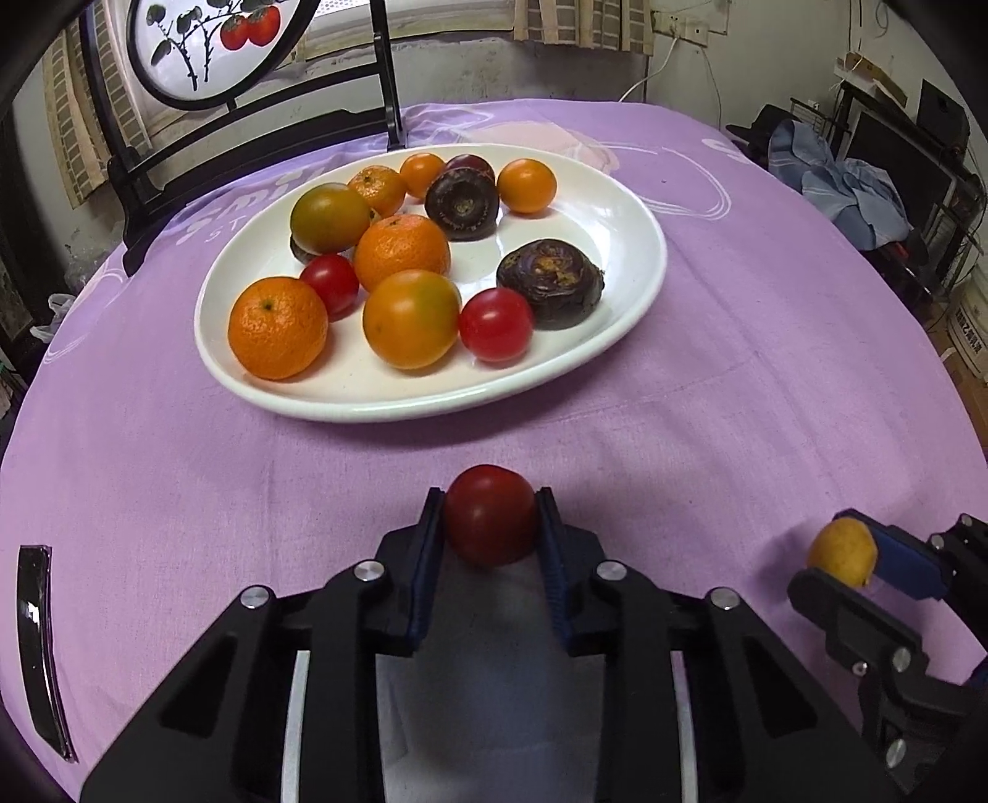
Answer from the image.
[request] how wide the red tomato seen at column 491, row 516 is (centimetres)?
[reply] 2.7
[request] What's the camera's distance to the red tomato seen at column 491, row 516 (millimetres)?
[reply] 102
